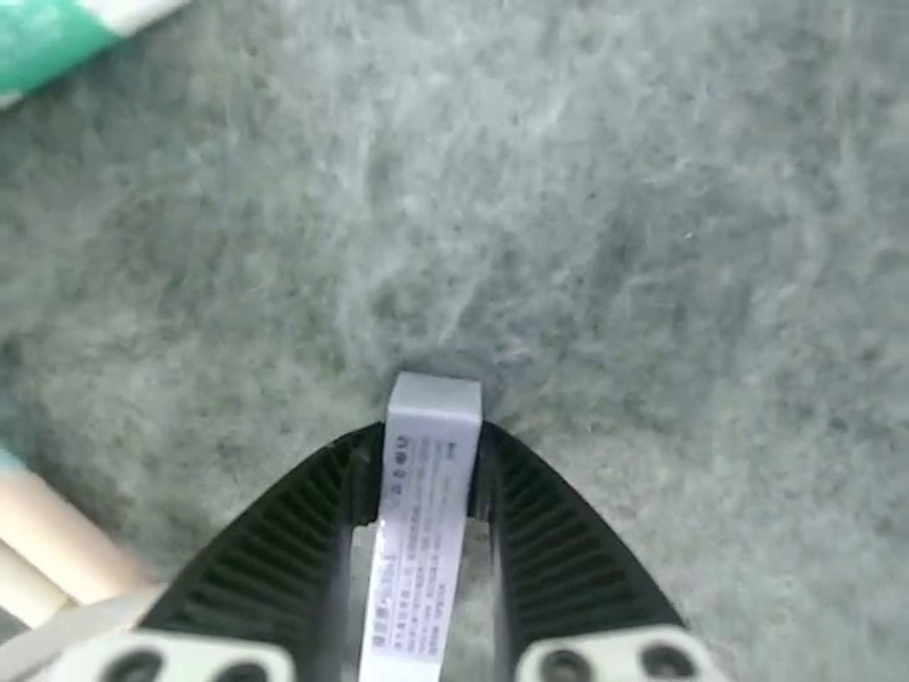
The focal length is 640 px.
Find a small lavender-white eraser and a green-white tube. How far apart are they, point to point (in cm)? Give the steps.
Small lavender-white eraser: pixel (426, 492), depth ≈ 11.6 cm
Green-white tube: pixel (64, 37), depth ≈ 9.1 cm
Gap across the image ≈ 8.7 cm
Depth gap = 11.6 − 9.1 = 2.5 cm
Total distance = √(gap across the image² + depth gap²) = √(8.7² + 2.5²) = 9.1 cm
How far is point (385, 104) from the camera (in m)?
0.11
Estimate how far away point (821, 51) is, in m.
0.10
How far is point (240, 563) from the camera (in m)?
0.09
